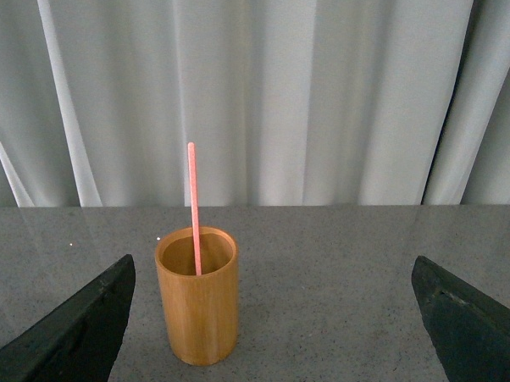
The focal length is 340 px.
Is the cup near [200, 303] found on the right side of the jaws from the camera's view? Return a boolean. false
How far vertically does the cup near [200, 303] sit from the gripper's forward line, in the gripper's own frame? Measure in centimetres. 18.6 down
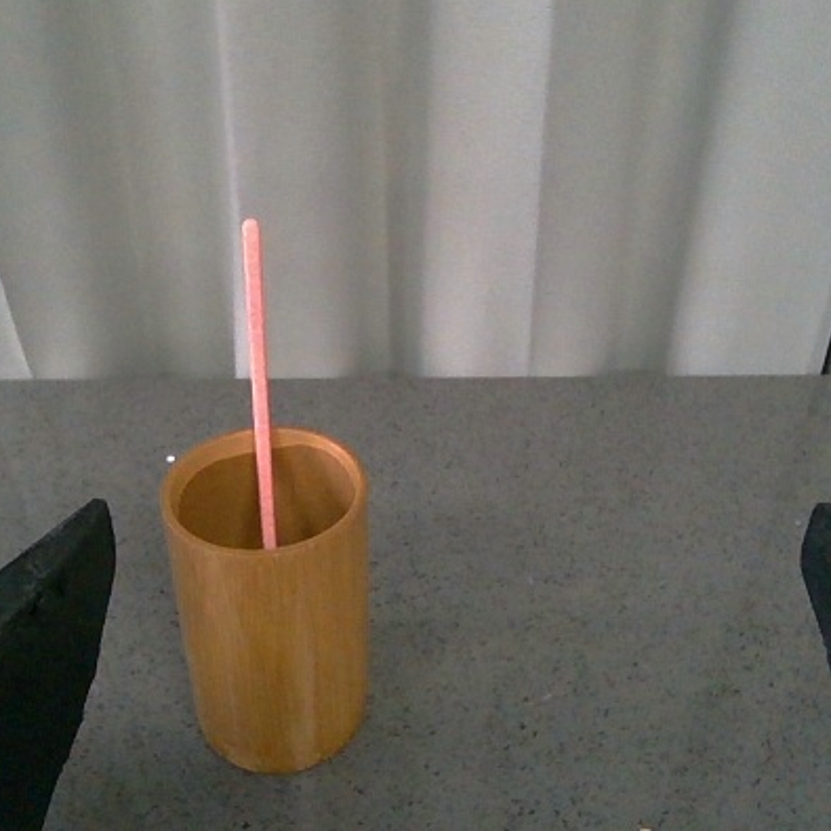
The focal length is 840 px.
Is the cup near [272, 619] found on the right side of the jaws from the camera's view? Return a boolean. false
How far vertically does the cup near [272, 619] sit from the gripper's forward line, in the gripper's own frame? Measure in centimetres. 18.5 down
